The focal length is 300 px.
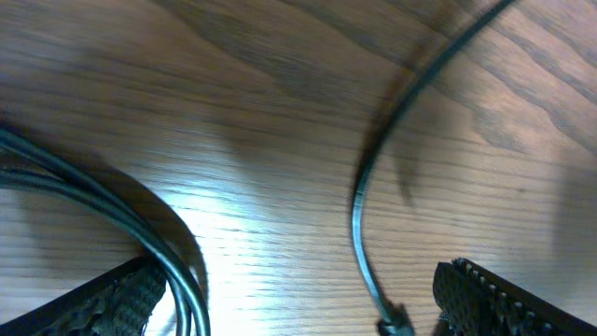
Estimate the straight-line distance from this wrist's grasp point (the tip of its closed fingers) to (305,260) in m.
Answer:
0.021

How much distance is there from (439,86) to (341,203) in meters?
0.055

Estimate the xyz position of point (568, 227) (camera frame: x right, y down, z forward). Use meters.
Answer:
(0.151, 0.033, 0.169)

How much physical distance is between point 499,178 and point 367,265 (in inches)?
2.84

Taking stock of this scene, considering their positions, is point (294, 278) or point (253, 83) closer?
point (253, 83)

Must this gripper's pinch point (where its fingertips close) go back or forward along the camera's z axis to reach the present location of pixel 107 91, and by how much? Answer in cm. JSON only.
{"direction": "back", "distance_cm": 1.9}

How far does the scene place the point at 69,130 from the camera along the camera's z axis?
7.6 centimetres

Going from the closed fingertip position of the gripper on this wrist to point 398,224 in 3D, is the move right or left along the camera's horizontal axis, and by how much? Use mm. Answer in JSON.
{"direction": "right", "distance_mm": 41}

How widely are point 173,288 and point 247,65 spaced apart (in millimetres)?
74

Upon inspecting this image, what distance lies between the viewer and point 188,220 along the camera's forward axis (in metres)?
0.095

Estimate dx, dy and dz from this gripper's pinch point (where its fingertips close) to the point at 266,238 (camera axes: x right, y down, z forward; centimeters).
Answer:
(-1.1, -0.9, 1.1)

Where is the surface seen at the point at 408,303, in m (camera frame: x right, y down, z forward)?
(0.052, 0.065, 0.145)

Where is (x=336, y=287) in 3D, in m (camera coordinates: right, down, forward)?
(0.015, 0.050, 0.126)

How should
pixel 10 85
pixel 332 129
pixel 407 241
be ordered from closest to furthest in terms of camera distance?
1. pixel 10 85
2. pixel 332 129
3. pixel 407 241

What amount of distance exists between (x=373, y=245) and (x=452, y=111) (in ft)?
0.199

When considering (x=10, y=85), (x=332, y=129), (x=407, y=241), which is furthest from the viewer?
(x=407, y=241)

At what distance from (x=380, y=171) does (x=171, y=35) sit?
0.262 feet

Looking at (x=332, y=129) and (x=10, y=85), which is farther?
(x=332, y=129)

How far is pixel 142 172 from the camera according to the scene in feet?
0.280

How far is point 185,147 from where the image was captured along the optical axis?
0.087 metres

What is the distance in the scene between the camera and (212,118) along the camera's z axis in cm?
8.7

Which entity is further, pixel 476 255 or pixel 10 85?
pixel 476 255

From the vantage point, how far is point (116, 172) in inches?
3.28

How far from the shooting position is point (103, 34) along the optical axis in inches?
2.83

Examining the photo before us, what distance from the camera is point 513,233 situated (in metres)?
0.154

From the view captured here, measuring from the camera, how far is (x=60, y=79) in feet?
0.237

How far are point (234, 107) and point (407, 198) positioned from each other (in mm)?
76
